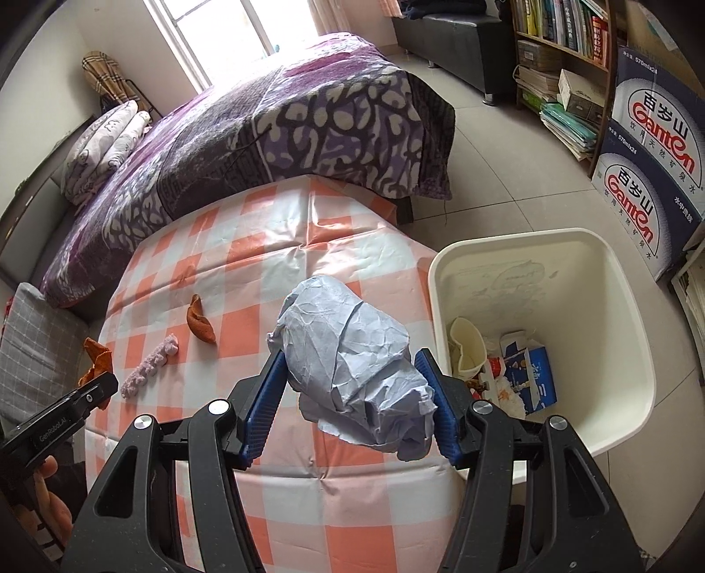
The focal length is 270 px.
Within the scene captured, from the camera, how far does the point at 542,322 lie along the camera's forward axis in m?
0.365

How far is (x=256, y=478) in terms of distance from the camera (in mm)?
191

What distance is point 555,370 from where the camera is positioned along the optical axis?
0.333m

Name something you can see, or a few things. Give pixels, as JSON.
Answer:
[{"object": "bin", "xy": [617, 273]}]

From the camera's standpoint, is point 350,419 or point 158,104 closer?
point 350,419

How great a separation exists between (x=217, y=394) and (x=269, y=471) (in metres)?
0.099

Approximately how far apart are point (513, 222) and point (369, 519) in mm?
633

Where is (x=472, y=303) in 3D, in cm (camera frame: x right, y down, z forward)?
(15.6, 1.9, 32.9)

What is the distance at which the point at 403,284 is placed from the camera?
0.817 feet

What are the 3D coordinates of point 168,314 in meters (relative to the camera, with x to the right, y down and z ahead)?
(-0.266, 0.038, 0.326)

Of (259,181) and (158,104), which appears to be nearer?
(259,181)

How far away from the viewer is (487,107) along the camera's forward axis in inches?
32.94

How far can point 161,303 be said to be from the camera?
336mm

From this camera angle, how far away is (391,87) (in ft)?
1.159

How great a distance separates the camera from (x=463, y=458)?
0.059 metres

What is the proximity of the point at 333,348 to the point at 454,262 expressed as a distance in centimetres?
20.0

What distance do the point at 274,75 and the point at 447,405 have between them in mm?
880
